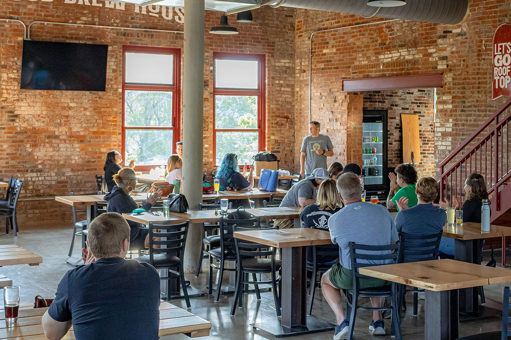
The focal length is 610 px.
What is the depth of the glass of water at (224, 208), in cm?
666.4
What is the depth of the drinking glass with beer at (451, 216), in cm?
600.4
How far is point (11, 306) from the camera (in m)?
2.988
